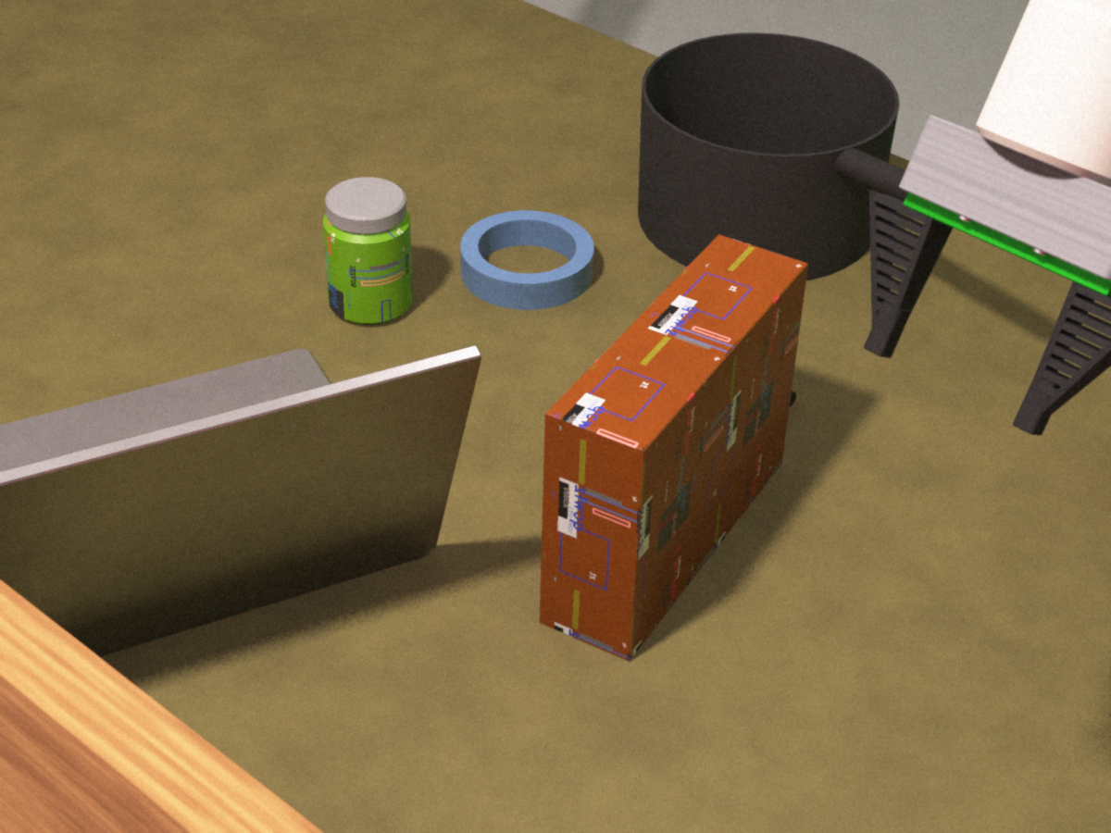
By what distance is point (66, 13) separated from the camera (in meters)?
1.753

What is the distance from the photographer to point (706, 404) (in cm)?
106.3

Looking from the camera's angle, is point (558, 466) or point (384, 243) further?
point (384, 243)

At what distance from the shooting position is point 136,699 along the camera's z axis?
44.3 centimetres

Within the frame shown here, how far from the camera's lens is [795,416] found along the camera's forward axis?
1.289 m

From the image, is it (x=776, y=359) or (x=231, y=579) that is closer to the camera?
(x=231, y=579)

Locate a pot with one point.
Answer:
(765, 117)

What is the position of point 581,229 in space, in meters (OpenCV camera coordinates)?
(0.021, -0.146, 1.430)

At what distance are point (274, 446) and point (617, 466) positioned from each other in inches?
7.39

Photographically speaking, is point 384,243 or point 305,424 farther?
point 384,243

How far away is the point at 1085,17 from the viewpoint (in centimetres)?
64.8

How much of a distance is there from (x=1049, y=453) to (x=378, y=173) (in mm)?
604

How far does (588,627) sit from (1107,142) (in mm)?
529

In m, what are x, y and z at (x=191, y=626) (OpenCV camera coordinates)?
(-0.220, 0.127, 1.106)

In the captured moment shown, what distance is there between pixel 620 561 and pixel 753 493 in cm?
18.5

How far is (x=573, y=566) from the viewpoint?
1076 millimetres

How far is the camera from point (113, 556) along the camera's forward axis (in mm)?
999

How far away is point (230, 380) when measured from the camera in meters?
1.285
